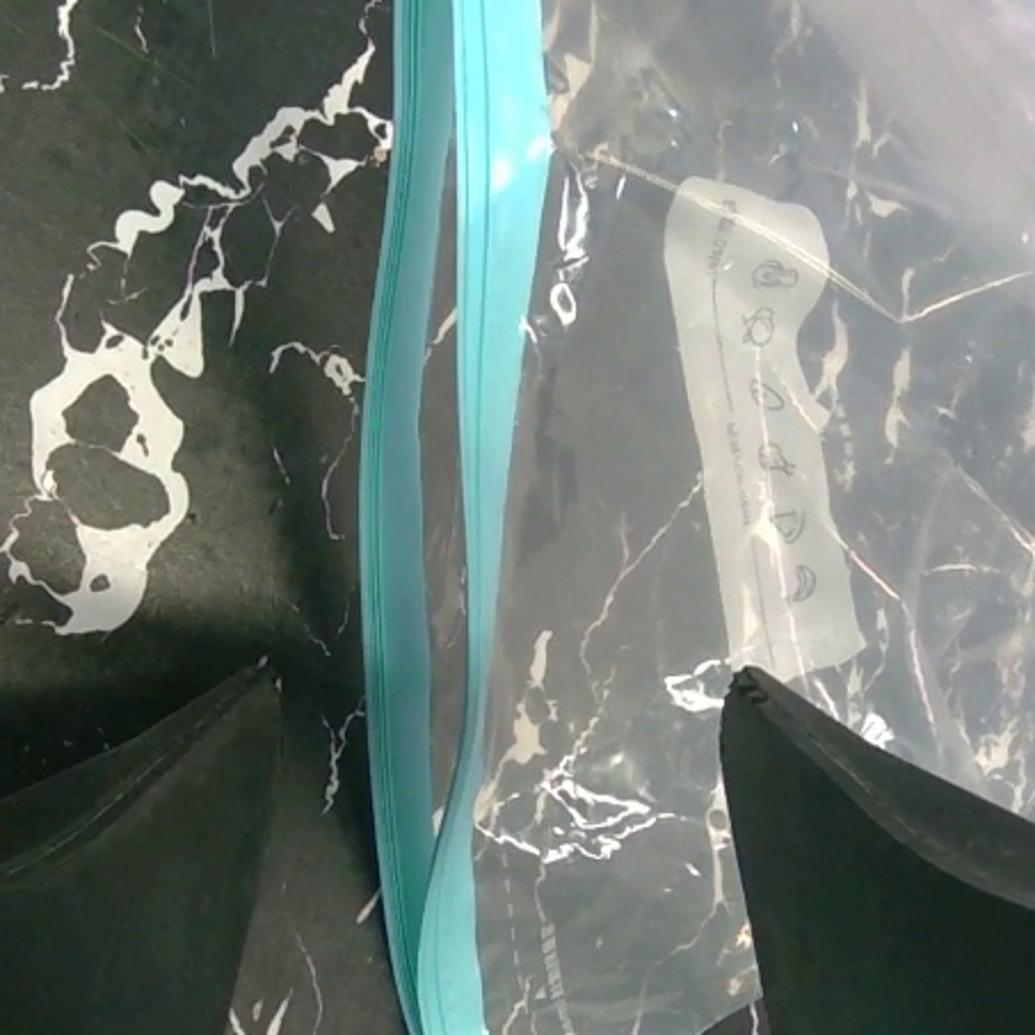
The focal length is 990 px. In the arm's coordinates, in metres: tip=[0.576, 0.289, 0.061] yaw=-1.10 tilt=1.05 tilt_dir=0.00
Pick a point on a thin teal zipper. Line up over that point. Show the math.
Thin teal zipper: at (398, 572)
Going straight down, the gripper lands at: (421, 673)
Offset right in the picture: about -0.003 m
Offset up in the picture: about 0.017 m
Picture right, in the arm's axes = (cos(yaw), sin(yaw)) = (cos(-1.10), sin(-1.10)) = (0.454, -0.891)
Picture up, in the arm's axes = (-sin(yaw), cos(yaw)) = (0.891, 0.454)
Move = offset right * picture right + offset up * picture up = -0.003 * (0.454, -0.891) + 0.017 * (0.891, 0.454) = (0.014, 0.010) m
Target = tip + move = (0.576, 0.289) + (0.014, 0.010) = (0.590, 0.299) m
Distance to move = sqrt(0.014^2 + 0.010^2) = 0.017 m
Lined up before the move (within 0.02 m)? 0.017 < 0.02, so yes
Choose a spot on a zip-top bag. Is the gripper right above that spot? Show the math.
Zip-top bag: at (912, 503)
Going straight down, the gripper lands at: (421, 673)
Offset right in the picture: about 0.180 m
Offset up in the picture: about 0.036 m
Picture right, in the arm's axes = (cos(yaw), sin(yaw)) = (cos(-1.10), sin(-1.10)) = (0.454, -0.891)
Picture up, in the arm's axes = (-sin(yaw), cos(yaw)) = (0.891, 0.454)
Move = offset right * picture right + offset up * picture up = 0.180 * (0.454, -0.891) + 0.036 * (0.891, 0.454) = (0.114, -0.144) m
Target = tip + move = (0.576, 0.289) + (0.114, -0.144) = (0.690, 0.145) m
Distance to move = sqrt(0.114^2 + (-0.144)^2) = 0.184 m
Lined up (within 0.02 m)? 0.184 >= 0.02, so no
